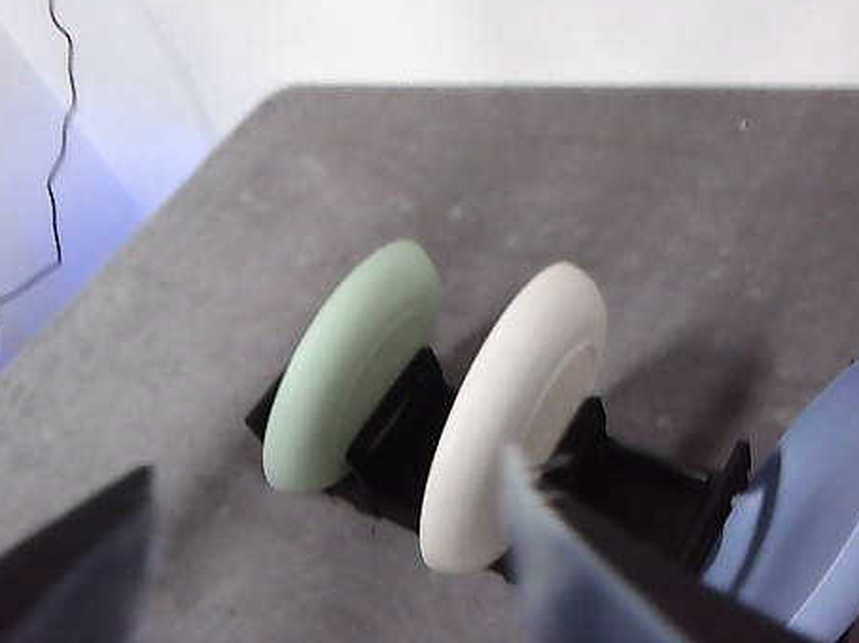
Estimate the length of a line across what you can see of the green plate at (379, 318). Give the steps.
Actual size ≈ 18.5 cm
Edges: (271, 482), (424, 252)
Apparent size = √((424 - 271)² + (482 - 252)²) = 276 px
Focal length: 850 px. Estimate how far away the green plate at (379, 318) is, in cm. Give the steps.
Distance = focal length · actual size / apparent size = 850 · 18.5 / 276 = 57.0 cm
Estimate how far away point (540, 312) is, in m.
0.443
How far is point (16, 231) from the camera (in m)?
1.554
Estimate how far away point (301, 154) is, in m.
1.051
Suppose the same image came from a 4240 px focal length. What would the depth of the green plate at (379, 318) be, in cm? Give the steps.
Distance = focal length · actual size / apparent size = 4240 · 18.5 / 276 = 284.2 cm
